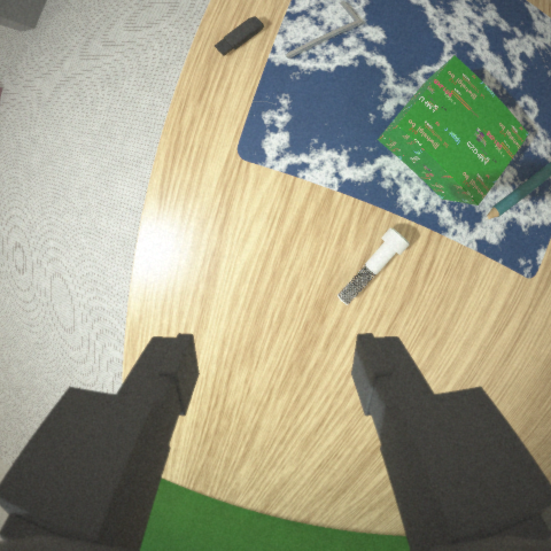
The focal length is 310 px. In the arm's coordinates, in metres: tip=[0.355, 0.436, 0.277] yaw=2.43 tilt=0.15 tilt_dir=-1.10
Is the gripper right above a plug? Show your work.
Plug: pixel (239, 36)
Spot straight below the gripper: (305, 236)
Gap right in the image ≈ -0.062 m
Gap up in the image ≈ 0.205 m
Image right, in the arm's axes = (cos(yaw), sin(yaw)) = (cos(2.43), sin(2.43)) = (-0.757, 0.653)
Image up, in the arm's axes = (-sin(yaw), cos(yaw)) = (-0.653, -0.757)
Move = gap right * image right + gap up * image up = -0.062 * (-0.757, 0.653) + 0.205 * (-0.653, -0.757) = (-0.087, -0.196) m
New position = tip + move = (0.355, 0.436) + (-0.087, -0.196) = (0.268, 0.240) m
Distance to move = sqrt((-0.087)^2 + (-0.196)^2) = 0.214 m
Lined up (within 0.02 m)? 0.214 >= 0.02, so no
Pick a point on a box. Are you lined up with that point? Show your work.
Box: pixel (456, 134)
Spot straight below the gripper: (305, 236)
Gap right in the image ≈ 0.114 m
Gap up in the image ≈ 0.094 m
Image right, in the arm's axes = (cos(yaw), sin(yaw)) = (cos(2.43), sin(2.43)) = (-0.757, 0.653)
Image up, in the arm's axes = (-sin(yaw), cos(yaw)) = (-0.653, -0.757)
Move = gap right * image right + gap up * image up = 0.114 * (-0.757, 0.653) + 0.094 * (-0.653, -0.757) = (-0.148, 0.003) m
New position = tip + move = (0.355, 0.436) + (-0.148, 0.003) = (0.207, 0.439) m
Distance to move = sqrt((-0.148)^2 + 0.003^2) = 0.148 m
Lined up (within 0.02 m)? 0.148 >= 0.02, so no
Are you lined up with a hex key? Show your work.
Hex key: pixel (331, 33)
Spot straight below the gripper: (305, 236)
Gap right in the image ≈ 0.027 m
Gap up in the image ≈ 0.205 m
Image right, in the arm's axes = (cos(yaw), sin(yaw)) = (cos(2.43), sin(2.43)) = (-0.757, 0.653)
Image up, in the arm's axes = (-sin(yaw), cos(yaw)) = (-0.653, -0.757)
Move = gap right * image right + gap up * image up = 0.027 * (-0.757, 0.653) + 0.205 * (-0.653, -0.757) = (-0.154, -0.138) m
New position = tip + move = (0.355, 0.436) + (-0.154, -0.138) = (0.201, 0.298) m
Distance to move = sqrt((-0.154)^2 + (-0.138)^2) = 0.207 m
Lined up (within 0.02 m)? 0.207 >= 0.02, so no
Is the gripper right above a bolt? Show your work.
Bolt: pixel (374, 264)
Spot straight below the gripper: (305, 236)
Gap right in the image ≈ 0.066 m
Gap up in the image ≈ -0.021 m
Image right, in the arm's axes = (cos(yaw), sin(yaw)) = (cos(2.43), sin(2.43)) = (-0.757, 0.653)
Image up, in the arm's axes = (-sin(yaw), cos(yaw)) = (-0.653, -0.757)
Move = gap right * image right + gap up * image up = 0.066 * (-0.757, 0.653) + (-0.021) * (-0.653, -0.757) = (-0.036, 0.059) m
New position = tip + move = (0.355, 0.436) + (-0.036, 0.059) = (0.319, 0.495) m
Distance to move = sqrt((-0.036)^2 + 0.059^2) = 0.069 m
Lined up (within 0.02 m)? 0.069 >= 0.02, so no
